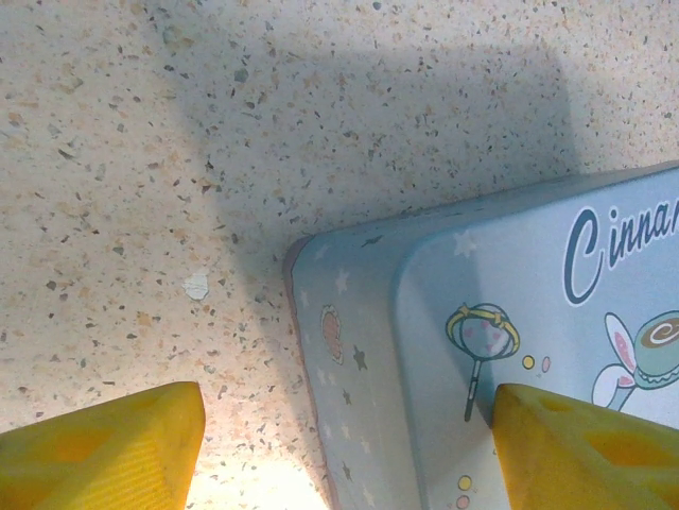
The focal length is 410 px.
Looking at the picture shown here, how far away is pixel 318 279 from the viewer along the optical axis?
0.381ft

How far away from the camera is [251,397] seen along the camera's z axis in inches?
5.65

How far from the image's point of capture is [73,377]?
4.72 inches

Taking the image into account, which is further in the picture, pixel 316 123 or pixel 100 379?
pixel 316 123

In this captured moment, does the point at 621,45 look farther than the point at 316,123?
Yes

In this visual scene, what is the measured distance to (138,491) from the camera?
0.067 meters

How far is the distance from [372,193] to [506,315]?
0.270 feet

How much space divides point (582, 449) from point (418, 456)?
32 millimetres

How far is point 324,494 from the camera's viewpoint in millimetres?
158

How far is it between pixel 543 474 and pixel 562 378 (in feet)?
0.123

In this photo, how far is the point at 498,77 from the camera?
18.6cm

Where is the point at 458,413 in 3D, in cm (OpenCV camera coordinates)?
(2.5, 3.4, 8.7)

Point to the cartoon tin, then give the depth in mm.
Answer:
(499, 319), 90 mm

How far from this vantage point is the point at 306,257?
0.428 ft

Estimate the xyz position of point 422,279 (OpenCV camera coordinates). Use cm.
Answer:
(1.6, 0.5, 8.0)

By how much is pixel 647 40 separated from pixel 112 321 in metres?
0.304

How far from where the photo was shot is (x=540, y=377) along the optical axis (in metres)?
0.097

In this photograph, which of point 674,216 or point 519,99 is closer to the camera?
point 674,216
